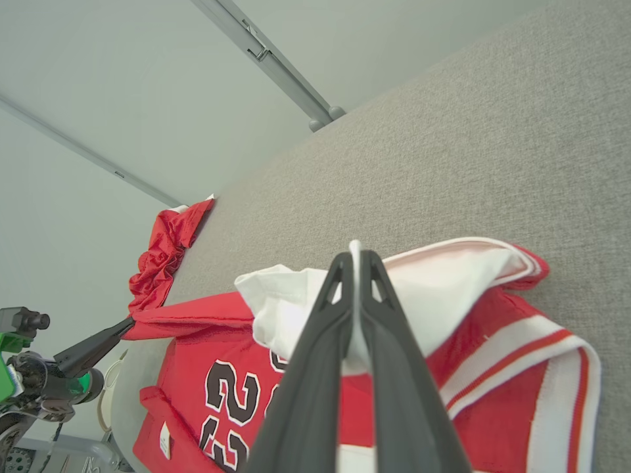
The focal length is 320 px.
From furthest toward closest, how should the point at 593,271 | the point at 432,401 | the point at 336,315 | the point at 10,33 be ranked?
1. the point at 10,33
2. the point at 593,271
3. the point at 336,315
4. the point at 432,401

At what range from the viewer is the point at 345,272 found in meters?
0.10

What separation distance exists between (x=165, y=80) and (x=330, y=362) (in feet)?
3.15

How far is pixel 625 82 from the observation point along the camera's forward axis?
16.1 cm

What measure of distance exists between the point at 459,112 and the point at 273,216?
229 mm

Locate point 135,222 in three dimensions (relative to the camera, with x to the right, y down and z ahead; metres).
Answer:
(-0.726, -0.058, 1.372)

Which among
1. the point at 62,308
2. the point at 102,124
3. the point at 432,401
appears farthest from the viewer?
the point at 62,308

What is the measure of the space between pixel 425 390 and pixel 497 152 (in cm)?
19.1

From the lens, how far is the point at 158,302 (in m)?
0.54

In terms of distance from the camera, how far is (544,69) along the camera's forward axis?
0.21 m

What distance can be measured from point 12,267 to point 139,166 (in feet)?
1.86

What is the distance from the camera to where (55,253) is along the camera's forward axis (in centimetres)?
126.1

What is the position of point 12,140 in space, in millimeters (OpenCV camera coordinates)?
(-1011, -322, 1124)

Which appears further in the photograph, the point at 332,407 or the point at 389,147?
the point at 389,147

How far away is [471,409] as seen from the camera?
142 millimetres

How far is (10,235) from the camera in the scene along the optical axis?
1183 mm

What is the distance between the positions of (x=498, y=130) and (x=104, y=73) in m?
1.01

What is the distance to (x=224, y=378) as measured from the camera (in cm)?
30.2

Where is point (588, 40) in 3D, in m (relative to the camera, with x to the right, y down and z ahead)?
(0.184, -0.133, 0.195)

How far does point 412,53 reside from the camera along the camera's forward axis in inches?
23.61

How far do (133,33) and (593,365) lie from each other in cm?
95.8

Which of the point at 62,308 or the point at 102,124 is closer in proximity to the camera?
the point at 102,124
